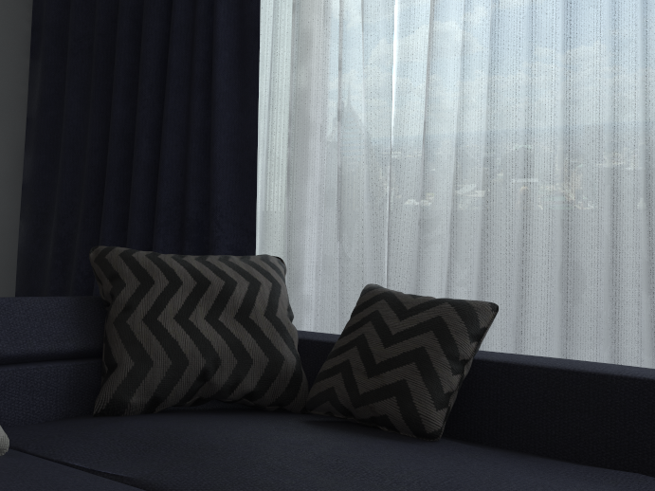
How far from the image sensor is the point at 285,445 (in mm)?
1756

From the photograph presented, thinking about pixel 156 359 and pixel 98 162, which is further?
pixel 98 162

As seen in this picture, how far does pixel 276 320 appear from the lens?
231 cm

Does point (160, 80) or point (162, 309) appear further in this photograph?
point (160, 80)

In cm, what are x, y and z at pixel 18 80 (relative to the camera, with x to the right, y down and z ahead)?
(-160, -86, 424)

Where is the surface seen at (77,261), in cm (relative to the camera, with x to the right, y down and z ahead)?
(-119, 7, 394)

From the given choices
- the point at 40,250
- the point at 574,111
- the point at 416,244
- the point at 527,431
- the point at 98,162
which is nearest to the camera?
the point at 527,431

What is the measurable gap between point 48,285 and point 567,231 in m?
2.58

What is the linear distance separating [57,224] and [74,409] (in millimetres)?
2091

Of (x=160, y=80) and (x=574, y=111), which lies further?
(x=160, y=80)

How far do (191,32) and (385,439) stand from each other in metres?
2.27

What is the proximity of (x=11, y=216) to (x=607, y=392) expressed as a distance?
3.27m

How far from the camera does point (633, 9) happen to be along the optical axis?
8.39 feet

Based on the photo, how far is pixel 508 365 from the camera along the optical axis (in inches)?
80.5

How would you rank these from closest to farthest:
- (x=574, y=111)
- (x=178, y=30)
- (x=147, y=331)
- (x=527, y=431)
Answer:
1. (x=527, y=431)
2. (x=147, y=331)
3. (x=574, y=111)
4. (x=178, y=30)

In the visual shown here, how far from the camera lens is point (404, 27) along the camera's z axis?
3.01 meters

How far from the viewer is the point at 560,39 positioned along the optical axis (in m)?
2.69

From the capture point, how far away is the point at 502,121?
109 inches

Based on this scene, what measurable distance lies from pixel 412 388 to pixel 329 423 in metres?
0.26

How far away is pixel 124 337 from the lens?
2161 mm

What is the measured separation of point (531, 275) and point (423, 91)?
78cm

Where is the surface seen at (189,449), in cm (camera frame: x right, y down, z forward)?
(-29, 42, 175)

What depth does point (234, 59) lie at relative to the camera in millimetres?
3447
